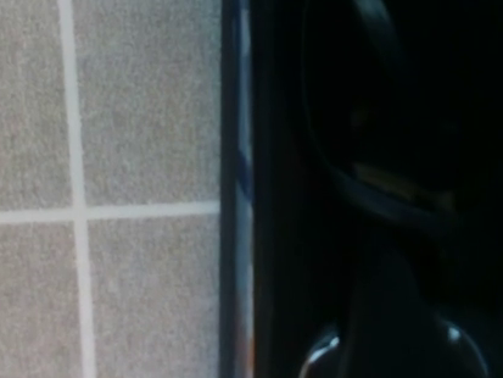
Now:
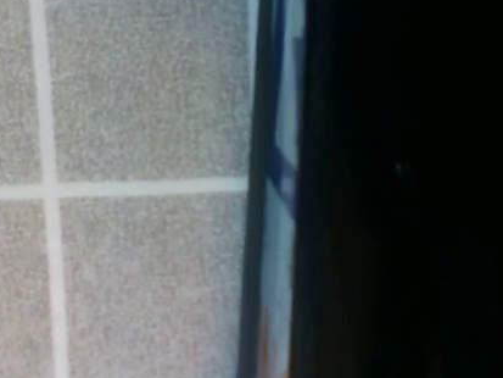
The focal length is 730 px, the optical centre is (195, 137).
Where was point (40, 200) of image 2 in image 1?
[71, 222]
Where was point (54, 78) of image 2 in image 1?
[83, 117]
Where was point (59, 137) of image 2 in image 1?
[87, 167]
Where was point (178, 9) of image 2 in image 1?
[189, 57]
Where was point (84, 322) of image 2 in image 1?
[109, 330]
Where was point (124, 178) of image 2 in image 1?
[144, 202]
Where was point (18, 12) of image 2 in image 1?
[53, 62]
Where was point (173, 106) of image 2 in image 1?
[185, 139]
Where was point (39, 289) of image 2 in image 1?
[70, 301]
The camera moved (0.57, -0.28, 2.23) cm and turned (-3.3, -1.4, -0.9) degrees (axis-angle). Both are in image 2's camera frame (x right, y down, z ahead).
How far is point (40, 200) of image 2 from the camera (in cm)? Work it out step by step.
Match in image 1: (71, 222)
Lens distortion: small
Corrected for the turn = (71, 222) rotated by (3.3, 1.4, 0.9) degrees = (89, 178)
Parallax in x = 89 - 40 = 49 px
Pixels from centre = 89 - 195 = -106 px
Depth = (focal length * move right - pixels from centre * move ahead) / parallax = (730 * 0.57 - (-106) * 2.23) / 49 = (416.1 - (-236.38)) / 49 = 652.48 / 49 = 13.3 cm
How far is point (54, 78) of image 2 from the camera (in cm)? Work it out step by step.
Match in image 1: (83, 117)
Lens distortion: small
Corrected for the turn = (83, 117) rotated by (3.3, 1.4, 0.9) degrees = (102, 73)
Parallax in x = 102 - 54 = 48 px
Pixels from centre = 102 - 195 = -93 px
Depth = (focal length * move right - pixels from centre * move ahead) / parallax = (730 * 0.57 - (-93) * 2.23) / 48 = (416.1 - (-207.39)) / 48 = 623.49 / 48 = 13.0 cm
